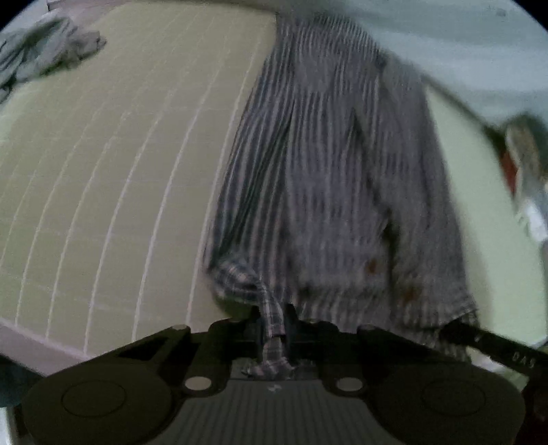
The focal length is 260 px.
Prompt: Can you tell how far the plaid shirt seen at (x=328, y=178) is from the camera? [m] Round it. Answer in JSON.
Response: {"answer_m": 0.23}

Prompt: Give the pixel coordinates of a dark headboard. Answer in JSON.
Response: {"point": null}

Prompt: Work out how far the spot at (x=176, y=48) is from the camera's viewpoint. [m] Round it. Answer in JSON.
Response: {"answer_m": 0.28}

